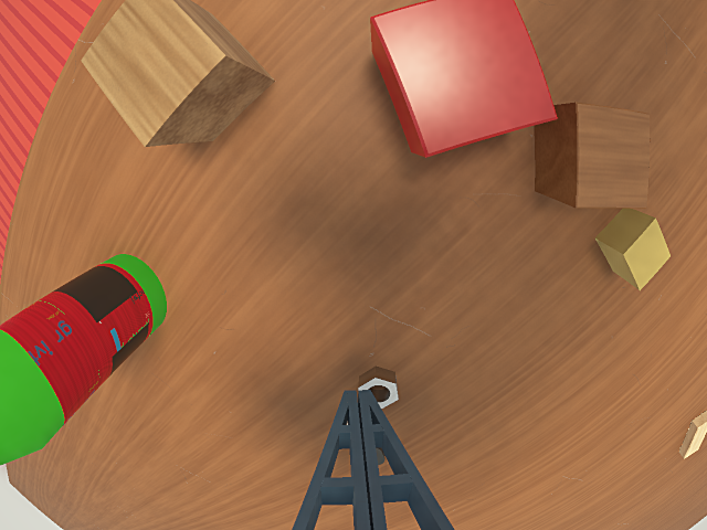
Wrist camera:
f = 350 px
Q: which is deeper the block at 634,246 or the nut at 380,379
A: The nut
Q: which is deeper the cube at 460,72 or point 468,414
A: Point 468,414
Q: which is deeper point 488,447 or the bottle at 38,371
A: Point 488,447
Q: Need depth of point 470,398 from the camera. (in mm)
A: Approx. 179 mm
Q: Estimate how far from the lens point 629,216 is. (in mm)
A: Approx. 128 mm
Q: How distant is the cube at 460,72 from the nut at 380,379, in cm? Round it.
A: Approx. 14 cm
